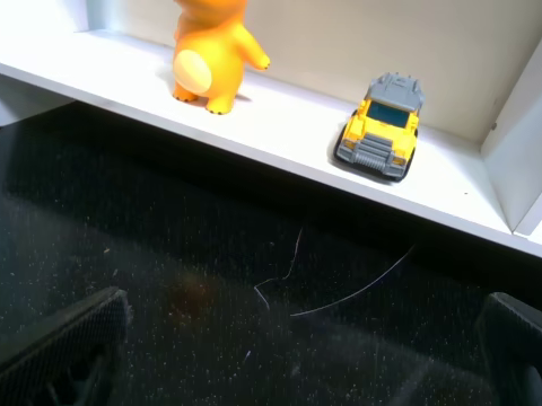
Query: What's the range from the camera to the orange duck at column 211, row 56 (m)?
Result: 0.317 m
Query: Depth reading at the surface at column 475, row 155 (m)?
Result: 0.385 m
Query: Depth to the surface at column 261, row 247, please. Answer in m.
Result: 0.351 m
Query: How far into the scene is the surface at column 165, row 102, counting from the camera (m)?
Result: 0.350 m
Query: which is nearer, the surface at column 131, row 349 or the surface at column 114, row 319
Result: The surface at column 114, row 319
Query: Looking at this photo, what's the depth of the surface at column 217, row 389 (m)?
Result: 0.232 m
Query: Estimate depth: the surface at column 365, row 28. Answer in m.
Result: 0.404 m
